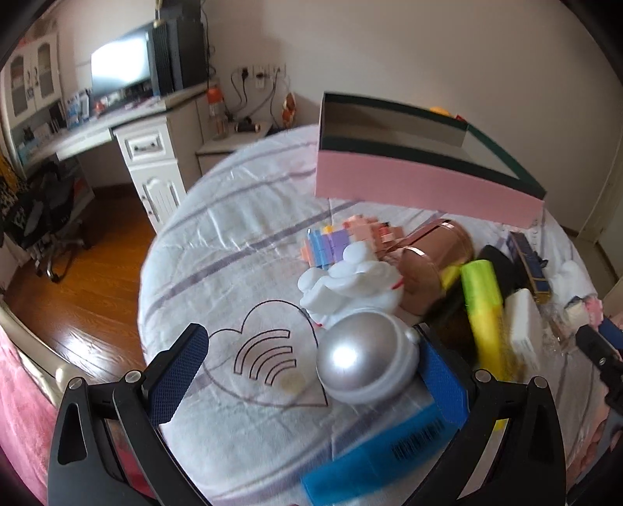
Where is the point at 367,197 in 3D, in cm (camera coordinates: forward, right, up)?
(20.8, 5.6, 5.3)

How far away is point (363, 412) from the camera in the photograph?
0.314 ft

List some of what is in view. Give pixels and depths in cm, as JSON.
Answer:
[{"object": "pearly silver ball", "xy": [362, 354], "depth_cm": 8.7}, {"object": "yellow box", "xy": [483, 308], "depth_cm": 9.9}, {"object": "blue packet", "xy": [374, 455], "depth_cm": 7.1}, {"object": "rose-gold cylinder", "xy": [432, 265], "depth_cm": 11.1}, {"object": "pastel brick model", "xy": [343, 238], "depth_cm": 12.5}, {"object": "white figurine", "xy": [351, 284], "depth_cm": 9.8}]

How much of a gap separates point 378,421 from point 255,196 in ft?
0.629

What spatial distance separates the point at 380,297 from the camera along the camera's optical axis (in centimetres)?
10.1

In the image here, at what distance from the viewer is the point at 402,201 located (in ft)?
0.679

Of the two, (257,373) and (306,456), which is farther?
(257,373)

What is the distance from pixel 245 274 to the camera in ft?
0.485

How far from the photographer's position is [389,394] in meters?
0.084

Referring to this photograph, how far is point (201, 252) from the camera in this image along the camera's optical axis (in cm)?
16.0

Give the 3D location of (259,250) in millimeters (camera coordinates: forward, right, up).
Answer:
(162, -32, 4)

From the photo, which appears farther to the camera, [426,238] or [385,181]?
[385,181]

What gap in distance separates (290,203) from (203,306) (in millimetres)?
113

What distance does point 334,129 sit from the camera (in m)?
0.332

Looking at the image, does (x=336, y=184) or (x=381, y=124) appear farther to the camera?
(x=381, y=124)

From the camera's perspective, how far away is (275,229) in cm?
17.7

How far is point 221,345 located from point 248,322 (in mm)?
20

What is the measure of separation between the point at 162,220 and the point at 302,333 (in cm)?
119.2
